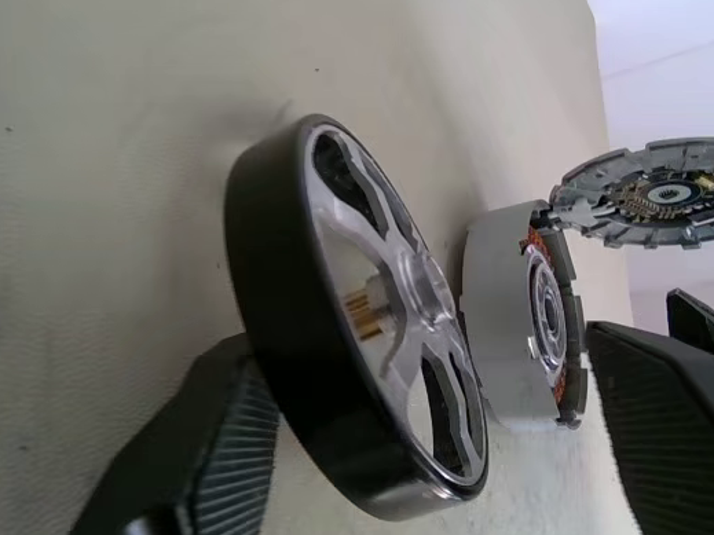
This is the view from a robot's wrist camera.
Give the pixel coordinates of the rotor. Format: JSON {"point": [352, 358]}
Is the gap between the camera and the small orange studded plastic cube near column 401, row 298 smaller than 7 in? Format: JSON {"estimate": null}
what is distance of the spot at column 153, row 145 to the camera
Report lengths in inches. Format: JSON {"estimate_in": 4.0}
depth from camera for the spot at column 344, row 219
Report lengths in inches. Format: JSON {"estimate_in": 4.1}
